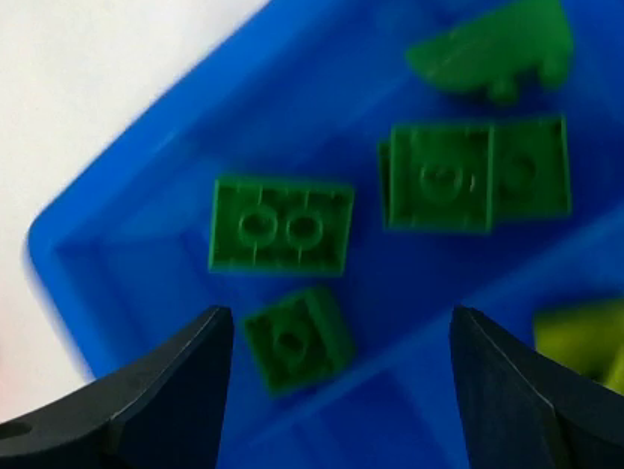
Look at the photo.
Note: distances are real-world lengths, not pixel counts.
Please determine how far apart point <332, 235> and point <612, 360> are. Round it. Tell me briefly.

My estimate is 4 inches.

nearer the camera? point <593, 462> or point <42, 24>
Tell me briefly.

point <593, 462>

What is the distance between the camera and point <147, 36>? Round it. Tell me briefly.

It's roughly 10 inches from the lens.

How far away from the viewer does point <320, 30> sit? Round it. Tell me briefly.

Point <320, 30> sits about 6 inches away.

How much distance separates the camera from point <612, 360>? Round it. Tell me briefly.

Point <612, 360> sits about 7 inches away.

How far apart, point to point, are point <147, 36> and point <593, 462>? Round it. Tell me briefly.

They're about 10 inches apart.

